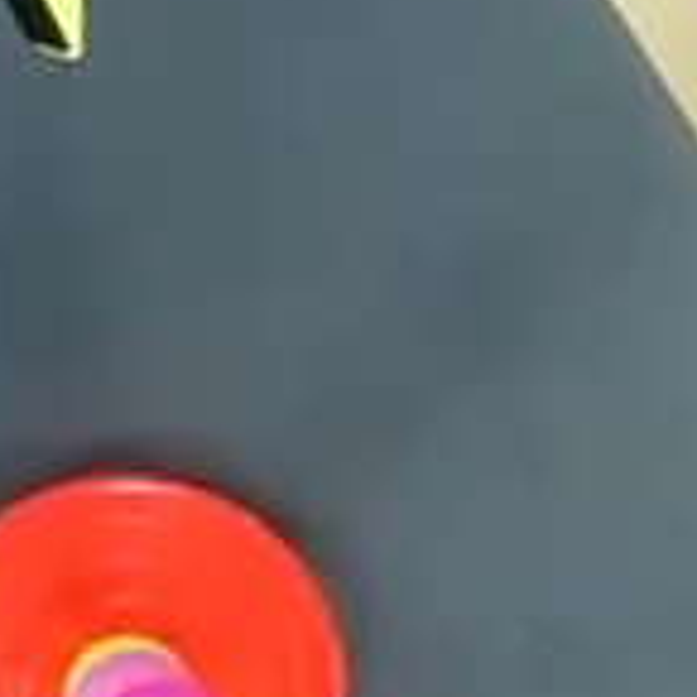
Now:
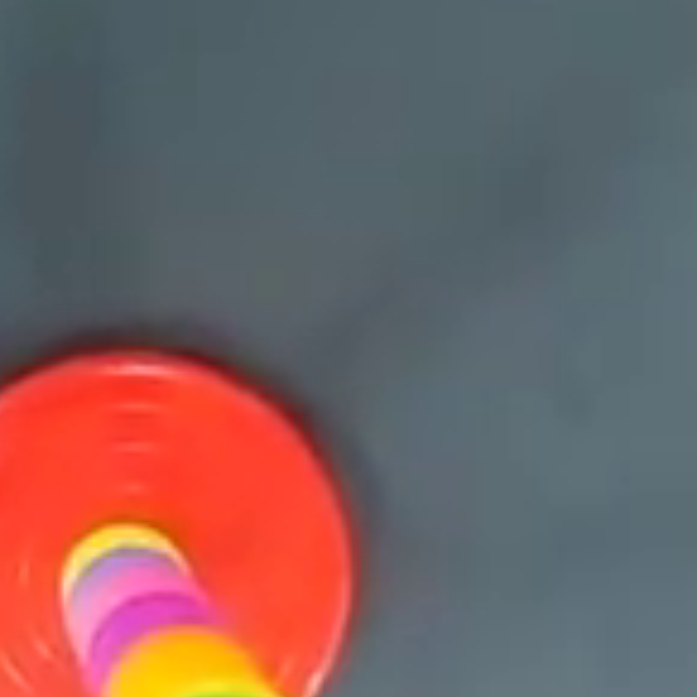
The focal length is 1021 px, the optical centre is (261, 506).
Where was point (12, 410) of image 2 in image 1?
[11, 529]
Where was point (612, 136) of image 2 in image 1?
[563, 252]
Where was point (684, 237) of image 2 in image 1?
[638, 341]
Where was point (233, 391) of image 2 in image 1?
[224, 501]
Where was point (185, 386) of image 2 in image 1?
[178, 503]
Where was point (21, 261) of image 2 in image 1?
[19, 387]
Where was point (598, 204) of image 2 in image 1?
[554, 315]
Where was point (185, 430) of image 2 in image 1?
[180, 538]
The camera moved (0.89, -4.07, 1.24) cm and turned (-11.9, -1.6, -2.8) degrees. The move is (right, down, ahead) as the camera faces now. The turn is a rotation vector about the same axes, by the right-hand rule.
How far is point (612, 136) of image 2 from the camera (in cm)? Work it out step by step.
In image 1: (563, 252)
Lens distortion: too large to triangulate
Estimated depth: about 38.9 cm
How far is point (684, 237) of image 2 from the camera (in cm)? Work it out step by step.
In image 1: (638, 341)
Lens distortion: too large to triangulate
Estimated depth: about 40.1 cm
